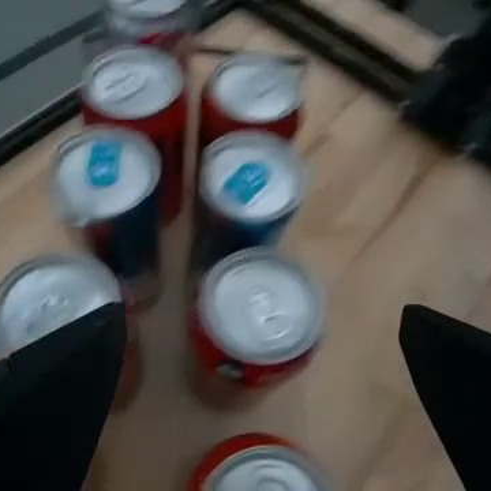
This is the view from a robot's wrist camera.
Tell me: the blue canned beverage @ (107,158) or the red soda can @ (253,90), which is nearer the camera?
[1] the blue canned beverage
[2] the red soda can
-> 1
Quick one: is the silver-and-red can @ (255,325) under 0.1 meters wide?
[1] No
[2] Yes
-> 2
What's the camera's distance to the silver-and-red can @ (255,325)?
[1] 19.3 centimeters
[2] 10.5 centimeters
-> 1
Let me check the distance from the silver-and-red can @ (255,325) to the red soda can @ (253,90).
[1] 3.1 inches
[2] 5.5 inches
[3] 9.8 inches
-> 2
